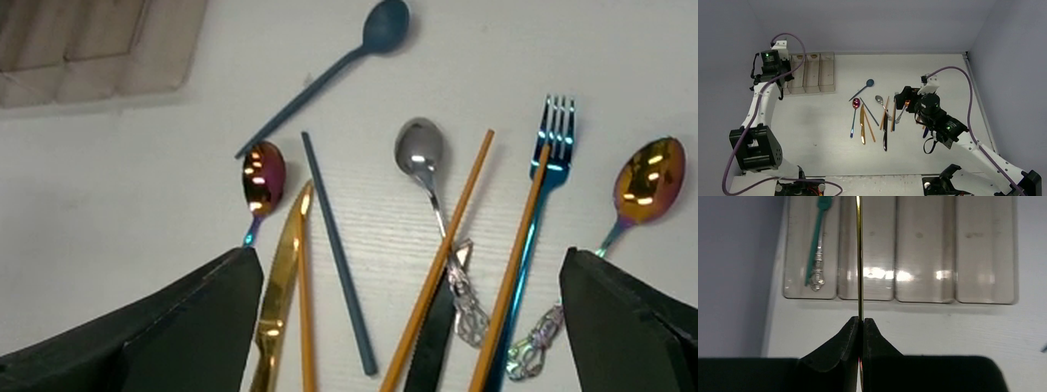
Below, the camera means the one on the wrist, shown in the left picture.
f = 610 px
<question>How far must I translate sideways so my jaws align with the gold knife near [272, 364]? I need it in millimeters.</question>
<answer>About 87 mm to the left.</answer>
<question>Is the iridescent spoon near [262, 178] on the gripper's right or left side?</question>
<answer>Going by the photo, left.</answer>
<question>Would a 340 mm advance of the TCP along its approach vector fall short of the silver spoon near [420, 148]? Answer yes or no.</question>
<answer>no</answer>
<question>On which side, left or right, of the fingers is the gold spoon near [649, 181]?</question>
<answer>I'm going with right.</answer>
<question>How far forward is the iridescent spoon near [262, 178], measured from the fingertips along where the gripper points? I need it in millimeters.</question>
<answer>The iridescent spoon near [262, 178] is 196 mm ahead.</answer>
<question>Which way, and how far, should the hand shift sideways to be centered on the blue spoon near [328, 74]? I need it in millimeters.</question>
<answer>62 mm to the left, roughly.</answer>
